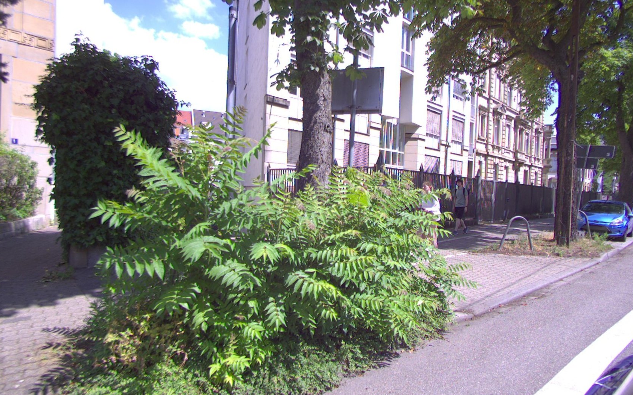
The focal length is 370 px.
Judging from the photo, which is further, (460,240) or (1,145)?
(460,240)

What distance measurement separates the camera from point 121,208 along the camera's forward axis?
2.84 m

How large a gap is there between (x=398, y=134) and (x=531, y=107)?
7381 millimetres

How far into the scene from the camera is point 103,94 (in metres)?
5.18

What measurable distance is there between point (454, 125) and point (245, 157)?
2686 cm

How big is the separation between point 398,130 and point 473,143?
33.2 feet

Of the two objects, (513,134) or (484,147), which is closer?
(484,147)

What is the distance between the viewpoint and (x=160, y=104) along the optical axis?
6.28 meters

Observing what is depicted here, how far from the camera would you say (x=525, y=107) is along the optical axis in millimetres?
21381

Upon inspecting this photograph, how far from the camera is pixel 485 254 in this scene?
8.92 m

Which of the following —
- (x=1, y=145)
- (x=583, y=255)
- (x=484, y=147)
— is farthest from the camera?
(x=484, y=147)

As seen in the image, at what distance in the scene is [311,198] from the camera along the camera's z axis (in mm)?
3824

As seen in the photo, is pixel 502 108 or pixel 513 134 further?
pixel 513 134

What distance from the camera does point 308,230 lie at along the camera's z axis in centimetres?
318

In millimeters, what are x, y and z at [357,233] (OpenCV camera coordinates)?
(408, 346, 3787)

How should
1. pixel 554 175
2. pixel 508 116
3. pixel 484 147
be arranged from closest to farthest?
1. pixel 484 147
2. pixel 508 116
3. pixel 554 175

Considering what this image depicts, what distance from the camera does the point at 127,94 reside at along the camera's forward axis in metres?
5.46

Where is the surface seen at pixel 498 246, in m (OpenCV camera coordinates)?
(4.76, 1.23, 9.91)

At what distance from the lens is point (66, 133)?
5078 millimetres

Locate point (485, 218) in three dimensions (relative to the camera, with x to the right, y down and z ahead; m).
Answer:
(7.61, 0.90, 17.10)

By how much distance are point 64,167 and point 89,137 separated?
1.68 feet

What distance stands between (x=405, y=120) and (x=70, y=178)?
20614 mm

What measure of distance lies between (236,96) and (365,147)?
694 inches
